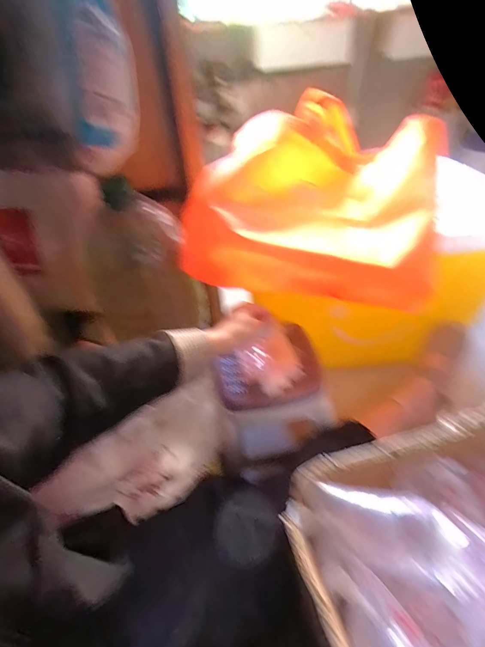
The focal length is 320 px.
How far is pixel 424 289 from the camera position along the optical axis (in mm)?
480

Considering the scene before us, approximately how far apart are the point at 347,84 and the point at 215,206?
1.325 meters

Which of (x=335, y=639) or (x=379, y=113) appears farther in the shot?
(x=379, y=113)

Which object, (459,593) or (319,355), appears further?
(319,355)

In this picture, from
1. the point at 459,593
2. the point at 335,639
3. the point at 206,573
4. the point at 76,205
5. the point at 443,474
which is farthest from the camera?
the point at 76,205

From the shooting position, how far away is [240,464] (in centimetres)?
63.7

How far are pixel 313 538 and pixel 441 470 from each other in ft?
0.470

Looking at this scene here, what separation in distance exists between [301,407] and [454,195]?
59.5 centimetres

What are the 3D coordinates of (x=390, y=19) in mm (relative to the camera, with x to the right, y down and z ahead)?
(609, -1253, 1330)

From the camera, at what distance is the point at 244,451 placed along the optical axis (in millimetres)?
630

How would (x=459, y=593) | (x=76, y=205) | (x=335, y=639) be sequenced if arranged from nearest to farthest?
(x=335, y=639)
(x=459, y=593)
(x=76, y=205)

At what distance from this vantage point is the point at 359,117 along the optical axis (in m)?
1.697

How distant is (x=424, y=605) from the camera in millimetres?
313

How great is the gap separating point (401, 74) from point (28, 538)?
2187 mm

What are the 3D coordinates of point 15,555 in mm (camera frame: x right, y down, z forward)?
(-136, 139, 193)

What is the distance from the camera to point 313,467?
0.309 m

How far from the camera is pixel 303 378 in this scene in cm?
61.1

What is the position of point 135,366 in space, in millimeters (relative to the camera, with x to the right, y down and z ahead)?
(-132, 54, 400)

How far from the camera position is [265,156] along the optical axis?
1.943 feet

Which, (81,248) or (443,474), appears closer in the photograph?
(443,474)

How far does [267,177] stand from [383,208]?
22.8cm

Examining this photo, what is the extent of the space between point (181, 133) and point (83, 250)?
0.366 metres

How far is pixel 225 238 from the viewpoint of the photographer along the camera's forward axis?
0.597m
